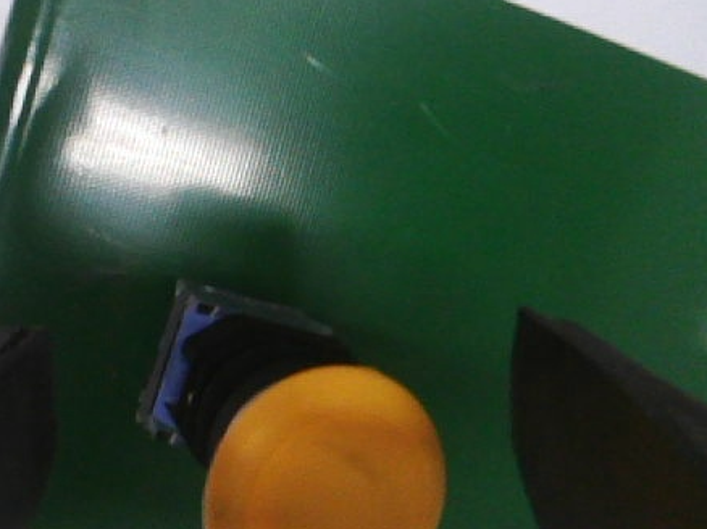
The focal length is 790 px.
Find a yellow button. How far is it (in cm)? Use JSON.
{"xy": [325, 486], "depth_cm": 11.2}
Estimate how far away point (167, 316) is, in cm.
18.0
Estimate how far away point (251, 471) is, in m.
0.110
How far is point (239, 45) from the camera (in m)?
0.181
